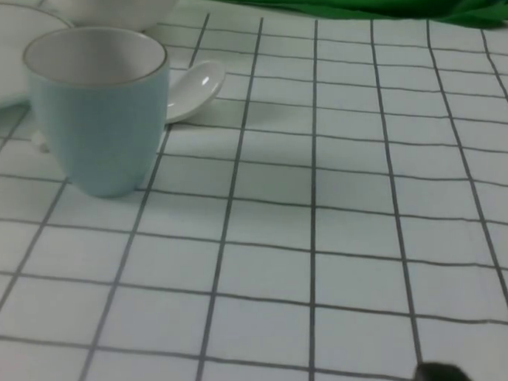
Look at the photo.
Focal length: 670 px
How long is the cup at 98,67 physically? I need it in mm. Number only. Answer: 95
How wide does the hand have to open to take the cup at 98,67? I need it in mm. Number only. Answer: 67
